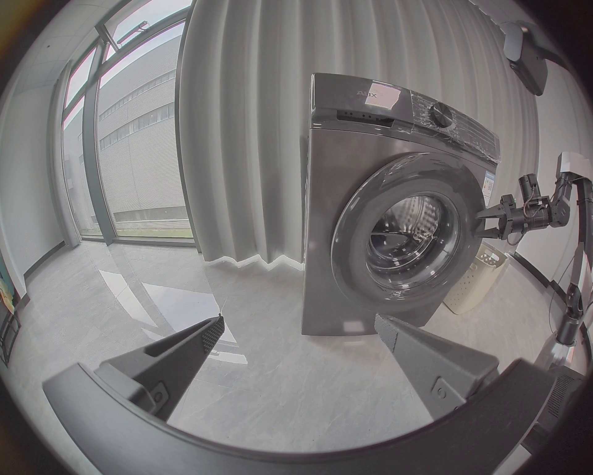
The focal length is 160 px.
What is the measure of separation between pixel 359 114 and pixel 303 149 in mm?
513

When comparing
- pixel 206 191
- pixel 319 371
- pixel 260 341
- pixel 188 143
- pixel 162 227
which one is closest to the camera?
pixel 319 371

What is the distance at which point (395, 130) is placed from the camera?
256mm

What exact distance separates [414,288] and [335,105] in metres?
0.575

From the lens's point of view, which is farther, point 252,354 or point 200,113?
point 200,113

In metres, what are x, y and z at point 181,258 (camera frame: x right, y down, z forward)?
(-0.890, 0.165, 1.082)

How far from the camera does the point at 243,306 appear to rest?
2.418ft

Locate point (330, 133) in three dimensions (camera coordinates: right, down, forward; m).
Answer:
(0.066, -0.203, 0.276)

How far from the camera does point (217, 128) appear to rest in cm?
67.1

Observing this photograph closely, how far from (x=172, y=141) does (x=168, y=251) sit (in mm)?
884

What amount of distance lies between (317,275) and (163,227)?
1548mm

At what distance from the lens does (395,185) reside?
31.5 cm

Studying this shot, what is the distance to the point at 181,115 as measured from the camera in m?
0.607

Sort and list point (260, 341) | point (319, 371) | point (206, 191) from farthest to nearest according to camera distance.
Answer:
1. point (206, 191)
2. point (260, 341)
3. point (319, 371)

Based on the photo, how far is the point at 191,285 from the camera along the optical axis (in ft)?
2.742

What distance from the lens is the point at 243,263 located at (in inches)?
41.44

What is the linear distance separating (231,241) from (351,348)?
867 millimetres

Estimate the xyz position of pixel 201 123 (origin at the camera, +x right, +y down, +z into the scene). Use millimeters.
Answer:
(-506, -611, 671)

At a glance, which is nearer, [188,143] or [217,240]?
[188,143]

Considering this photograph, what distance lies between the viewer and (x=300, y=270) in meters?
1.010

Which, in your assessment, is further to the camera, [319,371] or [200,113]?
[200,113]

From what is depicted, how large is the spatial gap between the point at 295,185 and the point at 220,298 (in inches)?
28.05

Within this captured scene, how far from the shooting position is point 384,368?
450 millimetres
